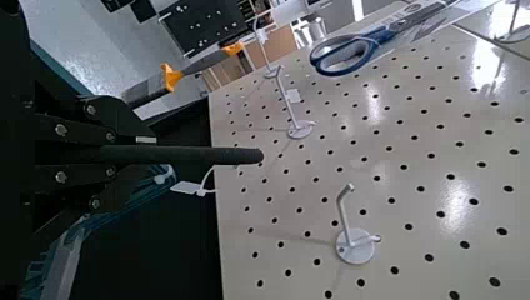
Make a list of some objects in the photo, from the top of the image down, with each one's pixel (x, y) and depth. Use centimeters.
black perforated panel: [196, 25]; 423.7 cm
white tag: [261, 31]; 44.6 cm
blue handled scissors: [341, 55]; 28.9 cm
orange and black tool: [165, 83]; 45.1 cm
white tag: [293, 95]; 42.3 cm
white metal hook: [298, 129]; 36.5 cm
white metal hook: [354, 245]; 24.1 cm

